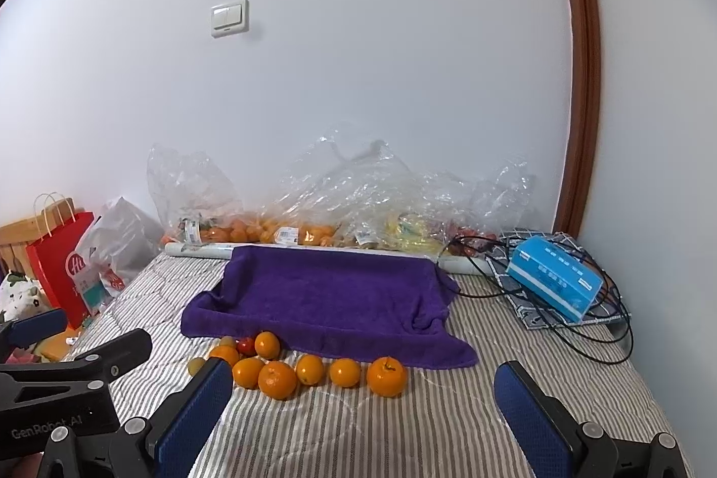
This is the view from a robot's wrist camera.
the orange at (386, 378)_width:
4 centimeters.
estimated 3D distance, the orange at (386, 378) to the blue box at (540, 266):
31 centimeters.
